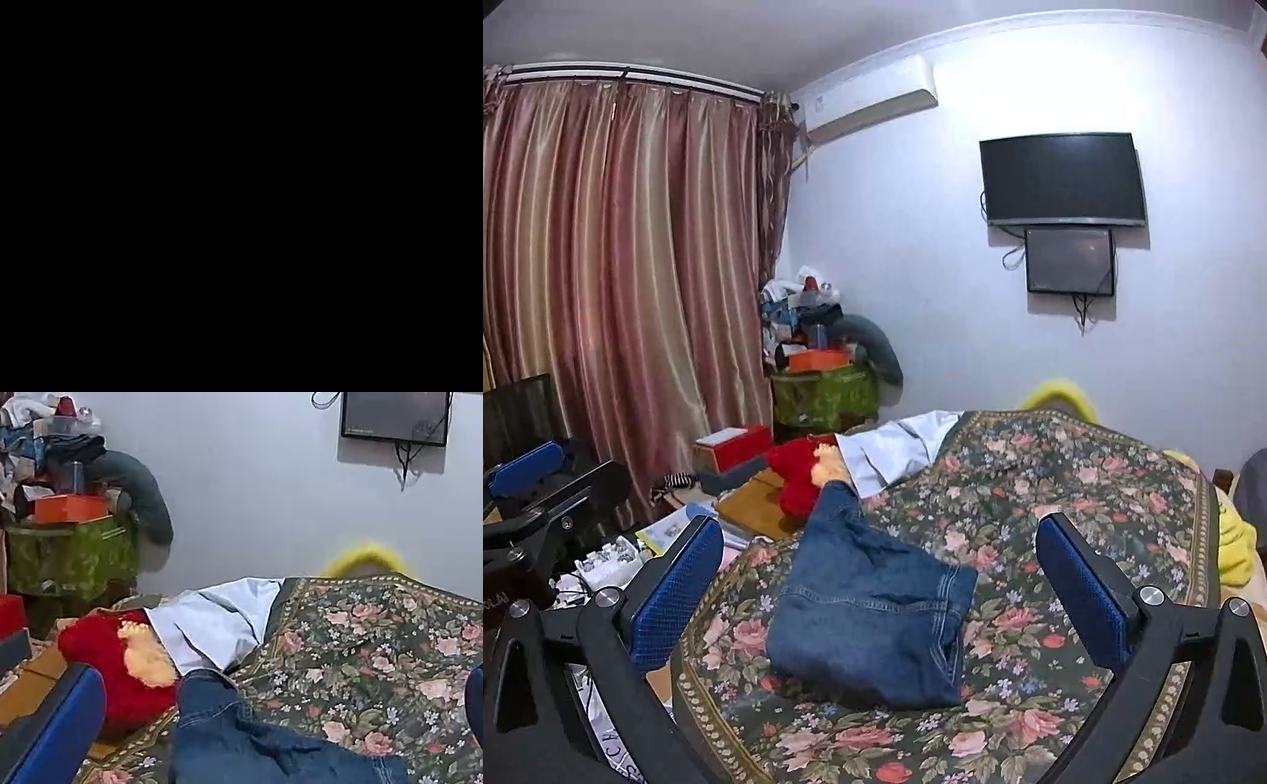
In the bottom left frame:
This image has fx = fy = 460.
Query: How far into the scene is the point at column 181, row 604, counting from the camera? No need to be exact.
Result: About 101 cm.
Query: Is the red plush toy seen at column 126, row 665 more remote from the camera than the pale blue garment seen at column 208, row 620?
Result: No.
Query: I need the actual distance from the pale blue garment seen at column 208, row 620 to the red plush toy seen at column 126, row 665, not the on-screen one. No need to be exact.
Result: About 24 cm.
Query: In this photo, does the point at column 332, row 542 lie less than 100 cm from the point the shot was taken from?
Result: No.
